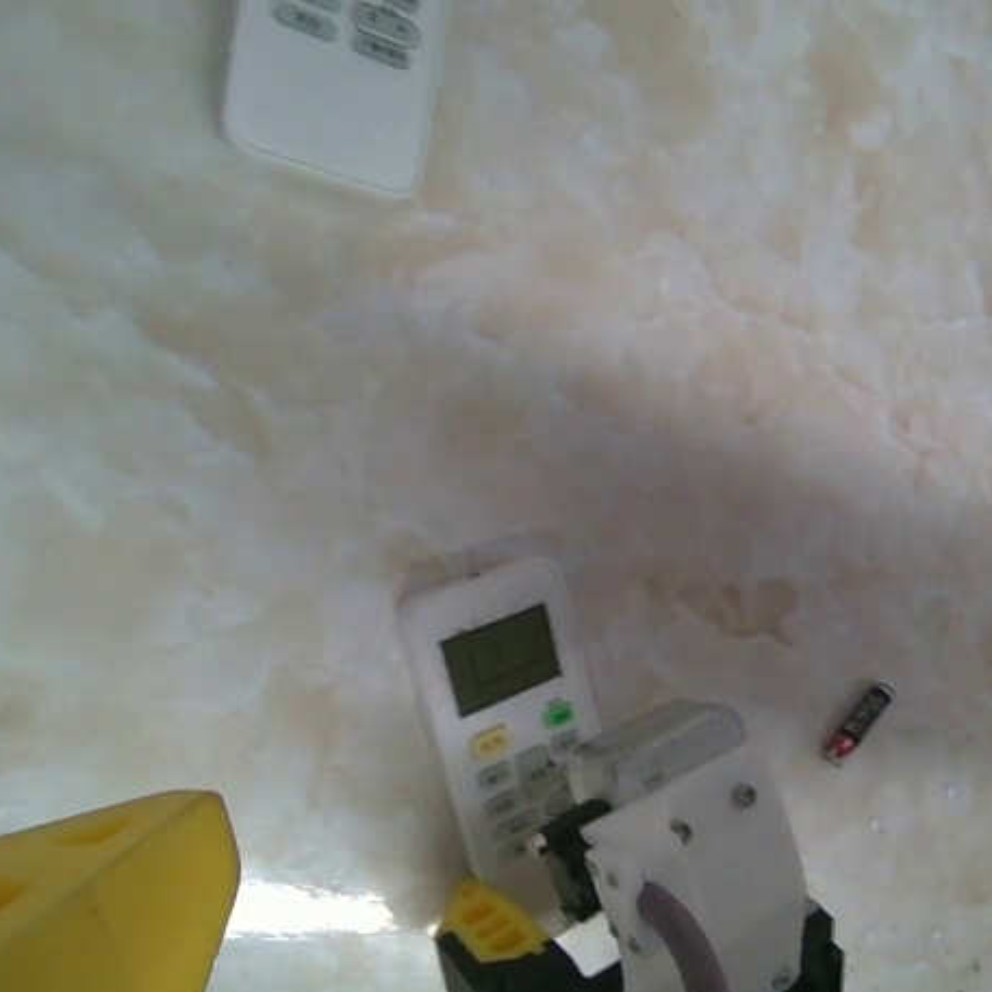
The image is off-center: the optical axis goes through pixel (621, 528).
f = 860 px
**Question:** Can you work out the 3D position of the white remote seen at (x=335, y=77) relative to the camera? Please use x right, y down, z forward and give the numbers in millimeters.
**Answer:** (-80, -127, 238)

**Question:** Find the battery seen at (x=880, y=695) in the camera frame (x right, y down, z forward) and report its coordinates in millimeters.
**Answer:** (115, 74, 378)

